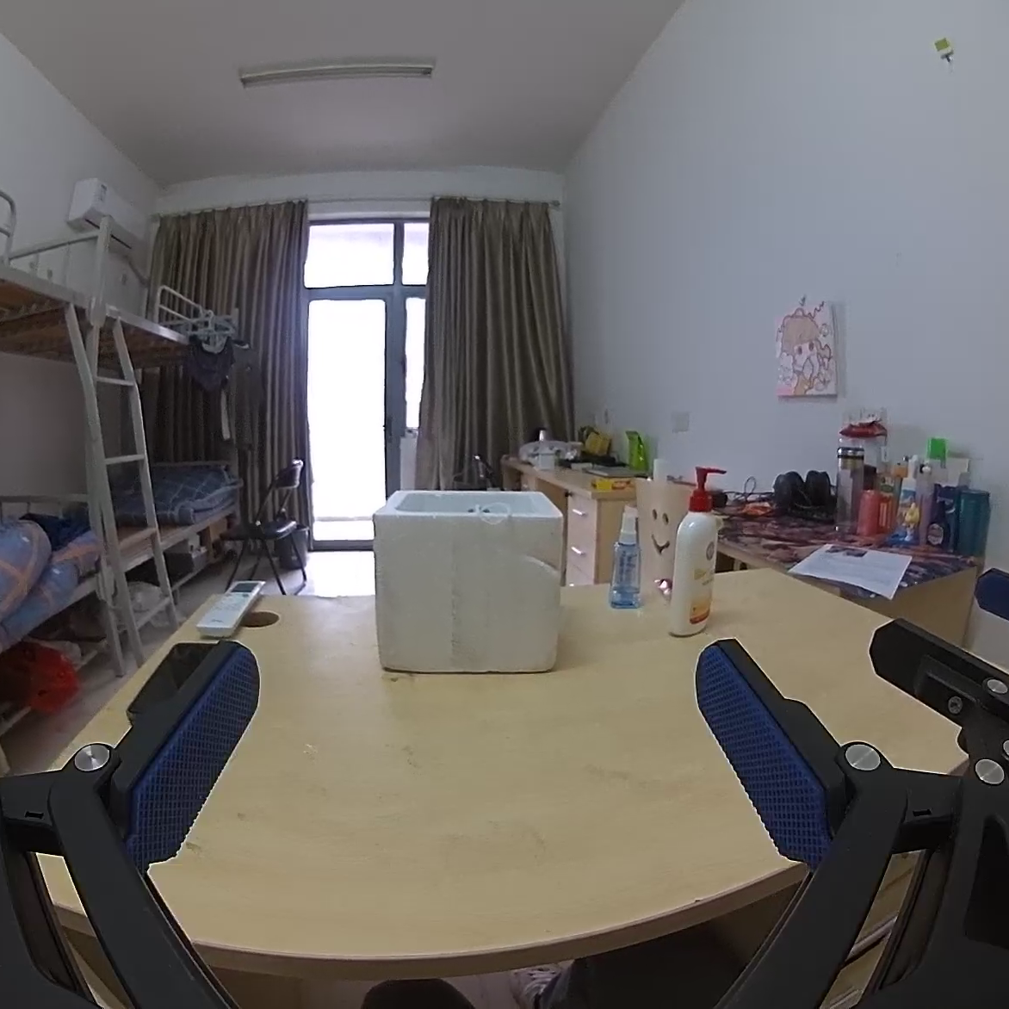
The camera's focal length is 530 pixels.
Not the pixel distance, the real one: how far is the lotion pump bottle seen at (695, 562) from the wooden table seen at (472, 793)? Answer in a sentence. The Euclidean distance from the lotion pump bottle seen at (695, 562) to the wooden table measures 375 mm.
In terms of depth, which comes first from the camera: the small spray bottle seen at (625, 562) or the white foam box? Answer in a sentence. Weighing the small spray bottle seen at (625, 562) against the white foam box for camera distance, the nearer is the white foam box.
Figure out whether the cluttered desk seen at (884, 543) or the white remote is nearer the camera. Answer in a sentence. For the white remote versus the cluttered desk, closer to the camera is the white remote.
